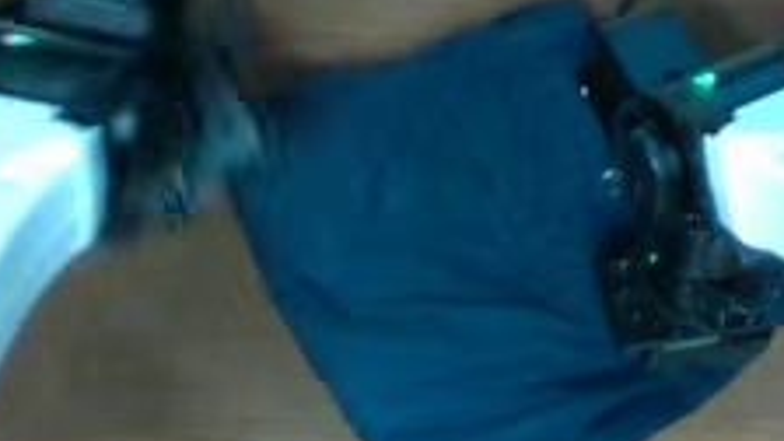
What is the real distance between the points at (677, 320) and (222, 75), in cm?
26.6
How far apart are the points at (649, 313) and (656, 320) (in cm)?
0.5
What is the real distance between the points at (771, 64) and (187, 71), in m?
0.281
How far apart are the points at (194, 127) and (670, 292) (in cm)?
25.4
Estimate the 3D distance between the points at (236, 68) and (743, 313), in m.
0.293
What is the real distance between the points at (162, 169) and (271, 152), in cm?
8.3
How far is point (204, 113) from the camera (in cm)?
78.2
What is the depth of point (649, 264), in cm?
83.3
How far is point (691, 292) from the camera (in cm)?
80.0
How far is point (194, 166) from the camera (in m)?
0.777
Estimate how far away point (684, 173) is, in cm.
69.1
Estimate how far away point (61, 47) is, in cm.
61.4
